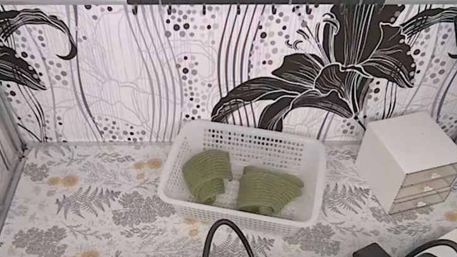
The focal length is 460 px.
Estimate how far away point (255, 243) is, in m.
1.039
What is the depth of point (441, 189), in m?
1.091
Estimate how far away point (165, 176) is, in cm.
103.7
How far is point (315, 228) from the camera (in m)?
1.060
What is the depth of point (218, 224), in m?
0.790
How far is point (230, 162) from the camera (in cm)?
114.1
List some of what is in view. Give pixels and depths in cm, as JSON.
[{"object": "white mini drawer cabinet", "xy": [409, 162], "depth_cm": 99.9}, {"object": "white plastic laundry basket", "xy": [278, 177], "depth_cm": 105.3}]
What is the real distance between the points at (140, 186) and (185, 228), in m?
0.169
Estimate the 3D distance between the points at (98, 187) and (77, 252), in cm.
18.6
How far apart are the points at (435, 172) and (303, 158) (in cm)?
29.2
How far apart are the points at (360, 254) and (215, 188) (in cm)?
43.0
